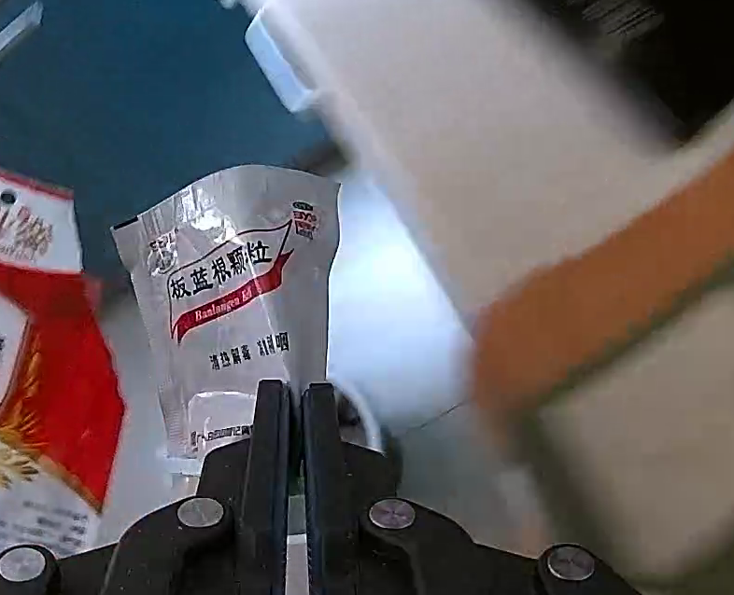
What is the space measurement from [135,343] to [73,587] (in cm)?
121.4

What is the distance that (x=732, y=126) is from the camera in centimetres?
19.0

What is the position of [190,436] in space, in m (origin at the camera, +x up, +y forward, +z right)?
(-0.038, 0.147, -0.046)

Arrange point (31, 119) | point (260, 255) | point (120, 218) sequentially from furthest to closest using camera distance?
point (120, 218) > point (31, 119) > point (260, 255)

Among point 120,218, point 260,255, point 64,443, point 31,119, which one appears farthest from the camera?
point 120,218

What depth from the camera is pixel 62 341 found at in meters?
0.212

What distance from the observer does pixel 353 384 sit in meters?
1.010

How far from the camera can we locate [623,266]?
0.187 m

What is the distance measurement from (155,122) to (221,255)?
87.2 cm

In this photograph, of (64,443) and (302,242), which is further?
(64,443)

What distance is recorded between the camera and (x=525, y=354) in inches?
7.42

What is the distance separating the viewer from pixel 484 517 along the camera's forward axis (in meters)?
0.865

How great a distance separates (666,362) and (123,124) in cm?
91.0

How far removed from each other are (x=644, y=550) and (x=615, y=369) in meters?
0.060

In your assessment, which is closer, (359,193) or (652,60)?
(652,60)

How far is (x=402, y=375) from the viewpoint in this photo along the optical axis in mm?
991

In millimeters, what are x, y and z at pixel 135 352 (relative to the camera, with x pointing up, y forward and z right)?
(-124, 1177, -493)

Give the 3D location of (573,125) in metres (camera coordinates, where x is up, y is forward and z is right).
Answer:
(0.066, 0.213, 0.083)

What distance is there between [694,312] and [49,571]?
7.49 inches

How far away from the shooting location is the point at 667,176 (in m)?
0.193

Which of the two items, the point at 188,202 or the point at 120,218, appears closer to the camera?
the point at 188,202

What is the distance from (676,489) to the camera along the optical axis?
0.157 m

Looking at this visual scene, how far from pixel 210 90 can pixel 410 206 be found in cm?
79.6
